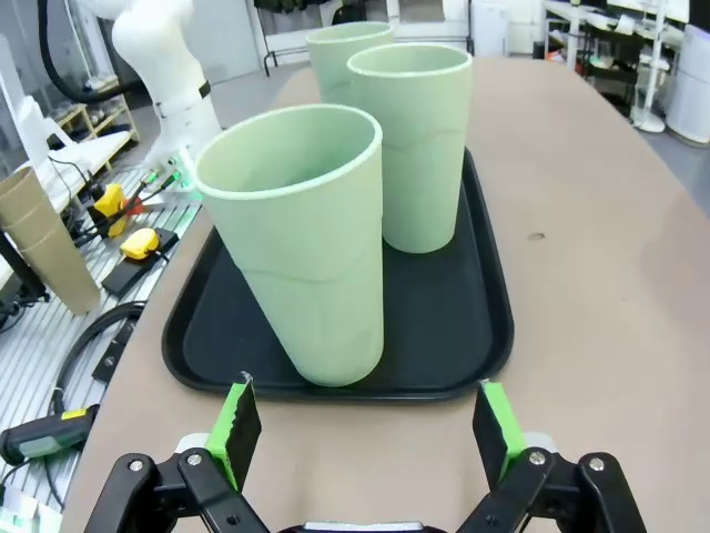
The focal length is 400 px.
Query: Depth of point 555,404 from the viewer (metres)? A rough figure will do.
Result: Roughly 0.23 m from the viewpoint.
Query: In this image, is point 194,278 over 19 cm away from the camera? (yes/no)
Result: Yes
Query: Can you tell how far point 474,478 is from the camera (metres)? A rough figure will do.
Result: 0.21 m, roughly.
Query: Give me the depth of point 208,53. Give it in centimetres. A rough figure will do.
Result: Looks like 350 cm.
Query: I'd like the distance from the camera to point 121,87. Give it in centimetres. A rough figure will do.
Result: Point 121,87 sits about 64 cm away.
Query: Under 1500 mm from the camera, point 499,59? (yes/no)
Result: Yes
